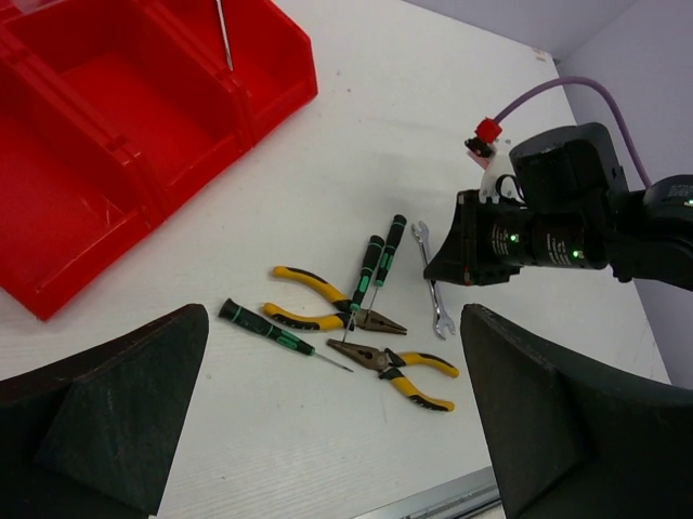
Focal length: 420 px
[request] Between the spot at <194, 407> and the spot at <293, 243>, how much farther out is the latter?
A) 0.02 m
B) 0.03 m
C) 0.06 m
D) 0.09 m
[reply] D) 0.09 m
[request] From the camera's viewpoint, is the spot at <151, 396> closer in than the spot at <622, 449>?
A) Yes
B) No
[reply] B) No
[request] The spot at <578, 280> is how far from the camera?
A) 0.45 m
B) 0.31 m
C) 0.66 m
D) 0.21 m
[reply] C) 0.66 m
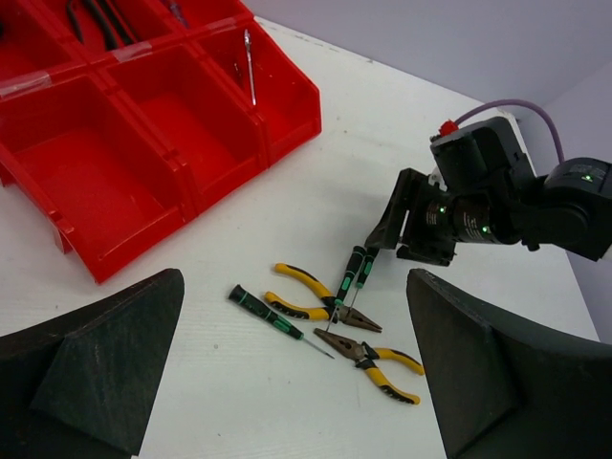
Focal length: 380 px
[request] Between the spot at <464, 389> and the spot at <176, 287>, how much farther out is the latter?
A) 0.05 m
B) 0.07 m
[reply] A) 0.05 m
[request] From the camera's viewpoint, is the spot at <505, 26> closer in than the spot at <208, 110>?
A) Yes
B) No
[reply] B) No
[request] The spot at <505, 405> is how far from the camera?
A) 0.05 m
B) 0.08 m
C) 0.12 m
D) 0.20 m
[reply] B) 0.08 m
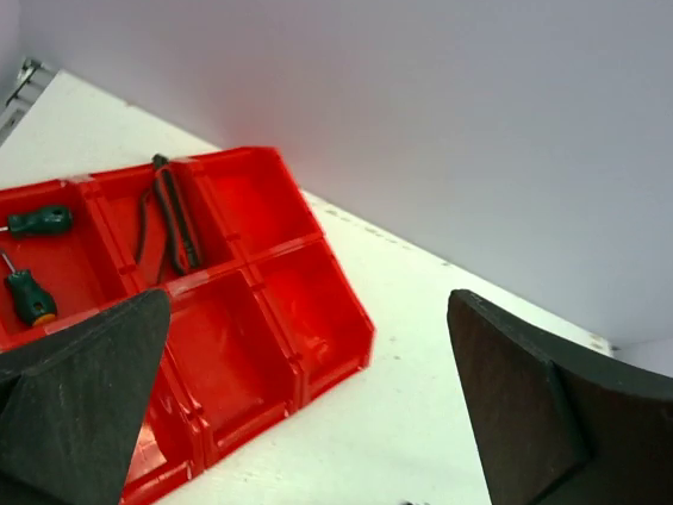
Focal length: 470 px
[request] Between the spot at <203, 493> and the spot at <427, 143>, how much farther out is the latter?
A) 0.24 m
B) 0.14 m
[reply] B) 0.14 m
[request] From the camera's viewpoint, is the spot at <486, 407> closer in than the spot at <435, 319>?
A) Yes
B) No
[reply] A) Yes
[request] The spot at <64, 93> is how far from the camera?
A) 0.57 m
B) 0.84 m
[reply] A) 0.57 m
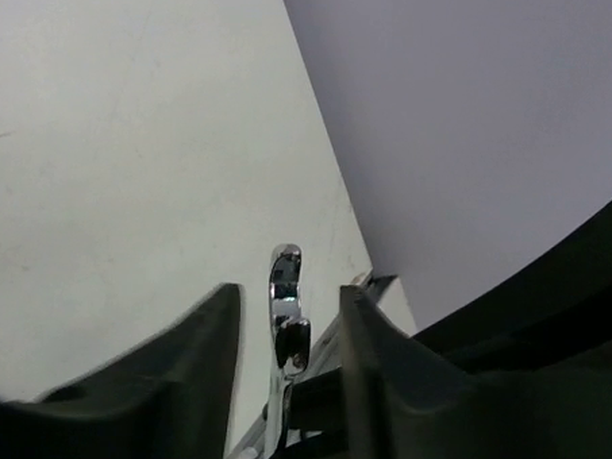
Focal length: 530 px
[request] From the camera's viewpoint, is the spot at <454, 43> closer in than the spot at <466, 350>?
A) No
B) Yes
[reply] A) No
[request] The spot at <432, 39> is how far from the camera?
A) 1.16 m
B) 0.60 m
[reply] B) 0.60 m
